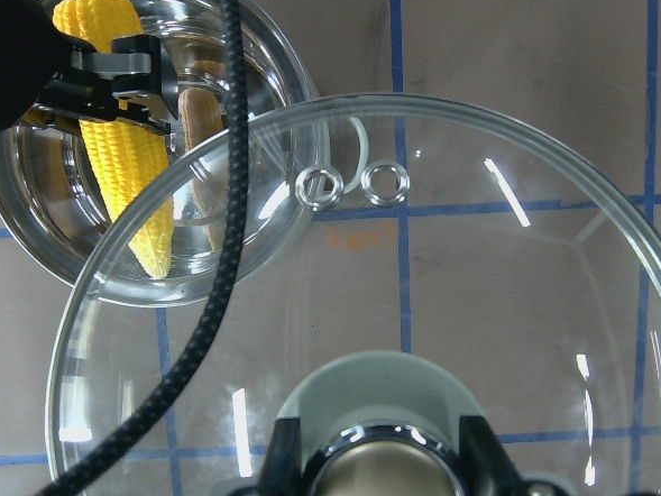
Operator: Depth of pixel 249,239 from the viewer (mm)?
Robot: It's about 265 mm away.
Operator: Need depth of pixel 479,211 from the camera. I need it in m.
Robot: Around 0.496 m.
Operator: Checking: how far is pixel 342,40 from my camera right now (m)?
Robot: I'd say 0.481 m.
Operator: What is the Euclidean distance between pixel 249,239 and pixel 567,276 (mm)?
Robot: My estimate is 347 mm.
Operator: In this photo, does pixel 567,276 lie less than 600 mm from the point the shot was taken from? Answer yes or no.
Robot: Yes.
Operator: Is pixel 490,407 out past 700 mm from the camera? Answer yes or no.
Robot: No.
